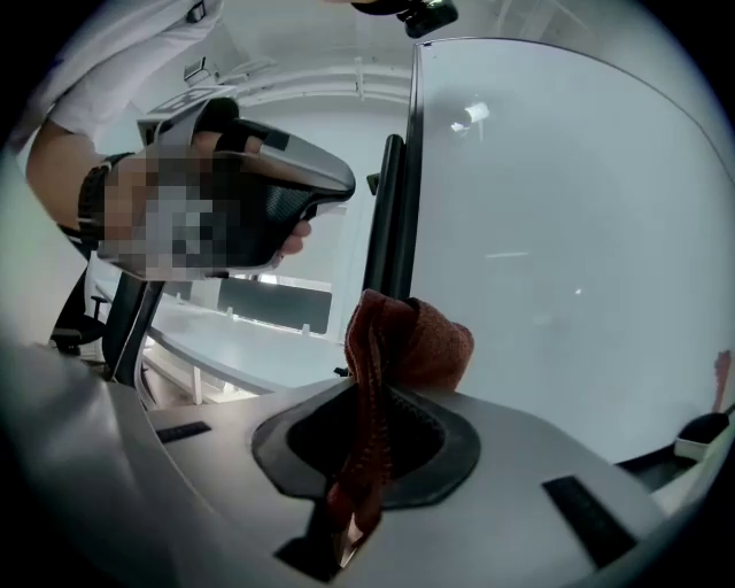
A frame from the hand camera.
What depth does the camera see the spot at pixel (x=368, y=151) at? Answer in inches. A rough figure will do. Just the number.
48
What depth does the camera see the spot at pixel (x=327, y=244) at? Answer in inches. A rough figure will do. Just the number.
52
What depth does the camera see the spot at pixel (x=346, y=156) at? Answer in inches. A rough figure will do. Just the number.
48
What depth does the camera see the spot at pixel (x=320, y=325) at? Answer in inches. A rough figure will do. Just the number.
41
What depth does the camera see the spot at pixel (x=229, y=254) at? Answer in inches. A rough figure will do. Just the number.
5
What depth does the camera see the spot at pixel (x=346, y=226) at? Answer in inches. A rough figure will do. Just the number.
46
